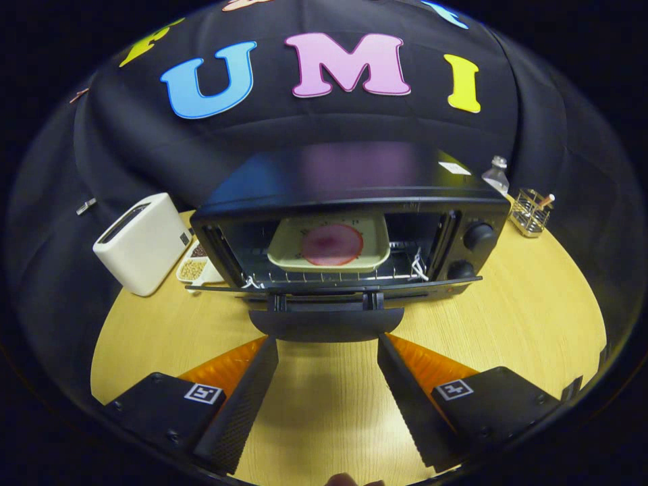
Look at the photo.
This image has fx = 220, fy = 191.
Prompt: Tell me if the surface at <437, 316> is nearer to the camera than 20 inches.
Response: Yep

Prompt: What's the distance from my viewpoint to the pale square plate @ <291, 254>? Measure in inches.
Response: Relative to the camera, the pale square plate @ <291, 254> sits at a depth of 10.8 inches.

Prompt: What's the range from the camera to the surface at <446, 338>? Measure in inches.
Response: The depth of the surface at <446, 338> is 8.8 inches.

